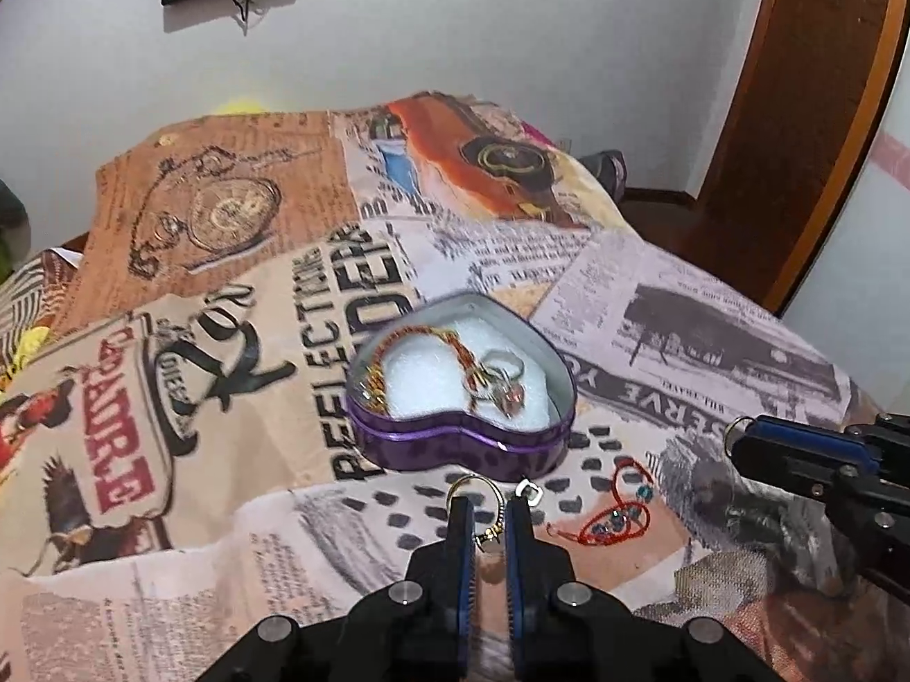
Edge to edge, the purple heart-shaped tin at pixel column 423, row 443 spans 10.0 centimeters.
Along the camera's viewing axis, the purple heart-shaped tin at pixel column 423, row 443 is 17.2 centimeters out.
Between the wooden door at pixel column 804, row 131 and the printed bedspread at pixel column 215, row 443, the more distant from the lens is the wooden door.
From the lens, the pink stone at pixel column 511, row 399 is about 18.9 centimeters away.
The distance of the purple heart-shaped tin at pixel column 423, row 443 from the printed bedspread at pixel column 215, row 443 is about 10.7 centimeters.
